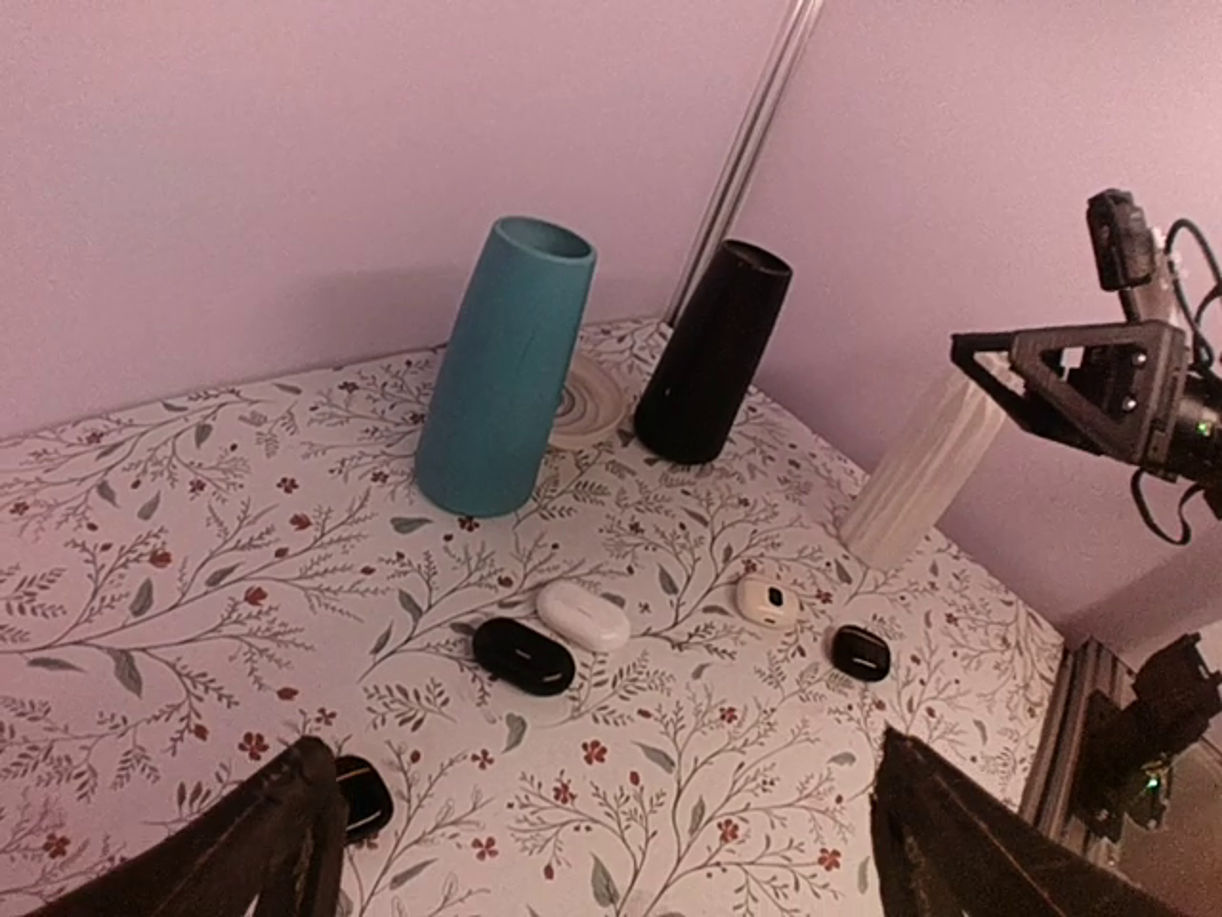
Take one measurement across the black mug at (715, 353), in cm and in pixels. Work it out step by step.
Physical size ~ 8.1 cm
Edge pixels: (674, 334), (753, 372)
Size in the image = sqrt((753 - 674)**2 + (372 - 334)**2) = 88 px
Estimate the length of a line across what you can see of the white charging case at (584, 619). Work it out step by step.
Physical size ~ 6.6 cm
Edge pixels: (538, 594), (626, 641)
Size in the image = sqrt((626 - 538)**2 + (641 - 594)**2) = 100 px
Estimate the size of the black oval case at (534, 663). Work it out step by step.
Physical size ~ 6.6 cm
Edge pixels: (475, 632), (570, 682)
Size in the image = sqrt((570 - 475)**2 + (682 - 632)**2) = 107 px
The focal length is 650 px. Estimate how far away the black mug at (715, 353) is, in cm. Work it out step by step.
Distance from the camera = focal length * physical size / size in the image = 650 * 8.1 / 88 = 59.8 cm
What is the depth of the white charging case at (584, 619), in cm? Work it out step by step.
Distance from the camera = focal length * physical size / size in the image = 650 * 6.6 / 100 = 42.9 cm
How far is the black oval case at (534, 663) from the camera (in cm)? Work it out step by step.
Distance from the camera = focal length * physical size / size in the image = 650 * 6.6 / 107 = 40.1 cm
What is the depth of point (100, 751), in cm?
24.8
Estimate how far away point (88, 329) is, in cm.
38.6
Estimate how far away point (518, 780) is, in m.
0.333
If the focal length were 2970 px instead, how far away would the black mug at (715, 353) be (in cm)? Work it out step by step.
Distance from the camera = focal length * physical size / size in the image = 2970 * 8.1 / 88 = 273.4 cm
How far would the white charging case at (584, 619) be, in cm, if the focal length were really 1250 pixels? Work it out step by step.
Distance from the camera = focal length * physical size / size in the image = 1250 * 6.6 / 100 = 82.5 cm
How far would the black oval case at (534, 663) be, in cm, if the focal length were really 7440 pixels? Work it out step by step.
Distance from the camera = focal length * physical size / size in the image = 7440 * 6.6 / 107 = 458.9 cm
